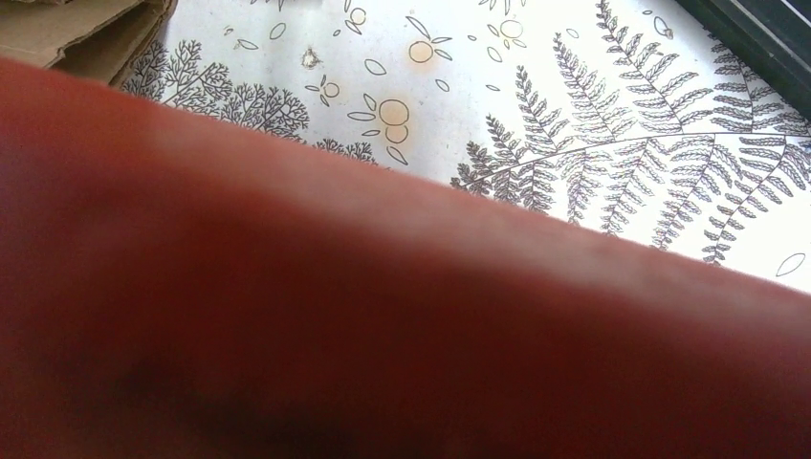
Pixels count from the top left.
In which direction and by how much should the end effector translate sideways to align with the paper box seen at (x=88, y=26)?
90 mm to the left.
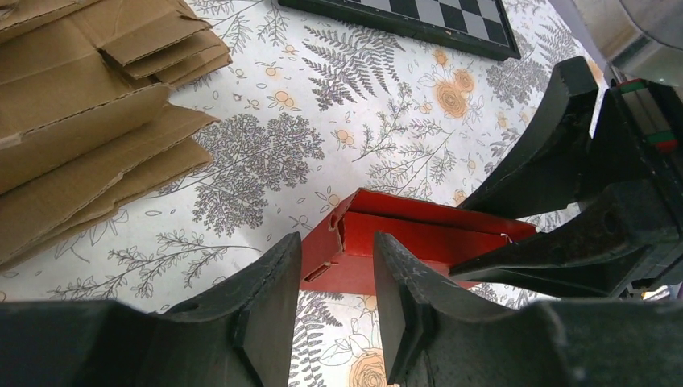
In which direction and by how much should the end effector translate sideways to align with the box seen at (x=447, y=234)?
64 mm to the right.
